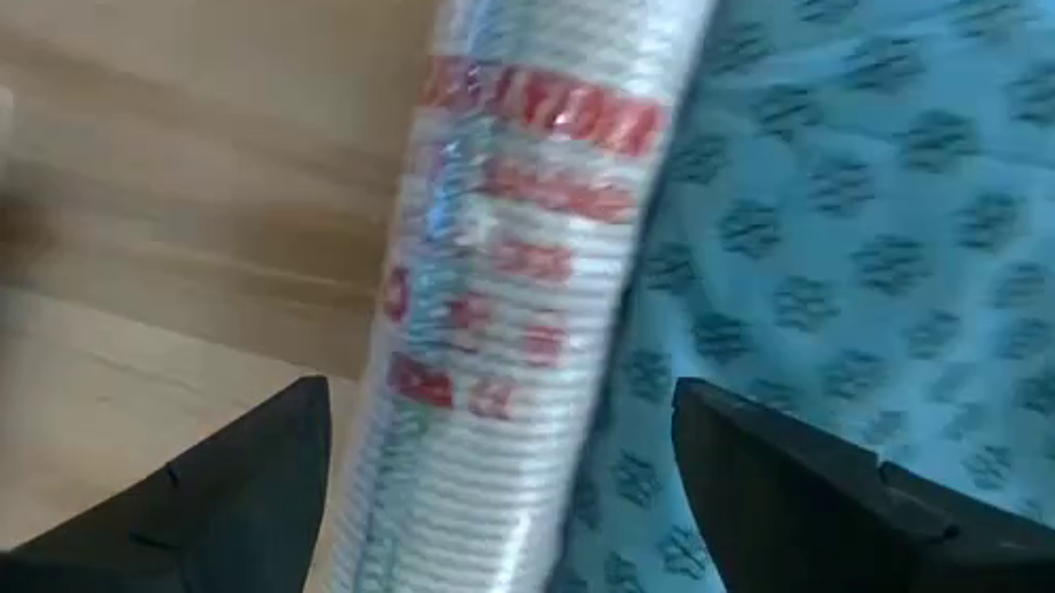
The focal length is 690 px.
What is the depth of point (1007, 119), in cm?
11.2
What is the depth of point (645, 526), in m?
0.133
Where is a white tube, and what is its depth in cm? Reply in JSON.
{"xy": [541, 244], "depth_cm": 11.8}
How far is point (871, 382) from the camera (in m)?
0.122
